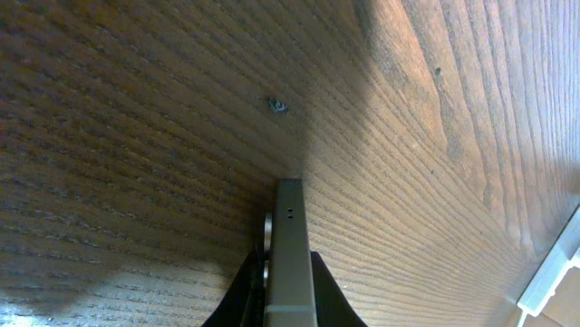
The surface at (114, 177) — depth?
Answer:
2.6 inches
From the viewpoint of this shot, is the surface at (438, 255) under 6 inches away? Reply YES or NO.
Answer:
NO
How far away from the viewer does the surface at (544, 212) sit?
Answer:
13.7 inches
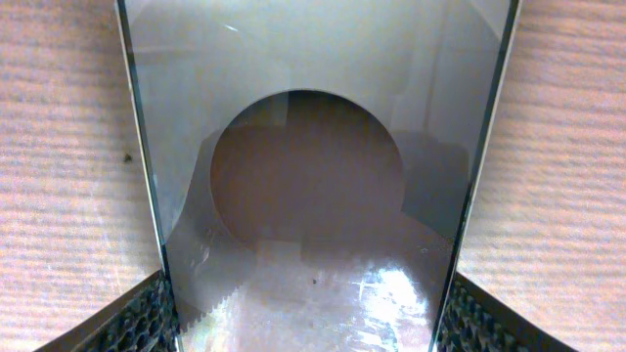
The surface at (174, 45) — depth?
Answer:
2.7 inches
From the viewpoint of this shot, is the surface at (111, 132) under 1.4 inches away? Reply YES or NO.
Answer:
NO
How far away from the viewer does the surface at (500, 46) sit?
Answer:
2.8 inches
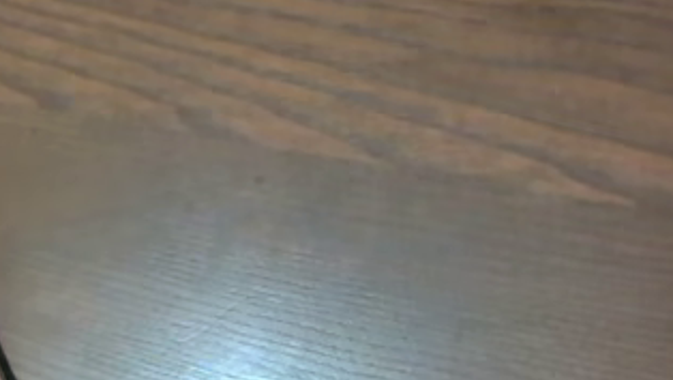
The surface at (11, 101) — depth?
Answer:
13.9 inches
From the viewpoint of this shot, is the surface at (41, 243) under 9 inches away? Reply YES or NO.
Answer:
NO
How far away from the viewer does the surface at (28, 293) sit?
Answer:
13.9 inches
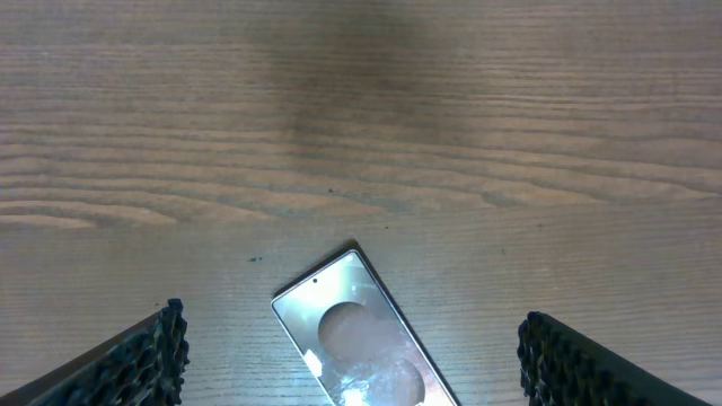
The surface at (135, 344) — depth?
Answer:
2.9 inches
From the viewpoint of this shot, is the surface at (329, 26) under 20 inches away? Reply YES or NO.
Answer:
YES
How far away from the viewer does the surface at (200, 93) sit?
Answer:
11.2 inches
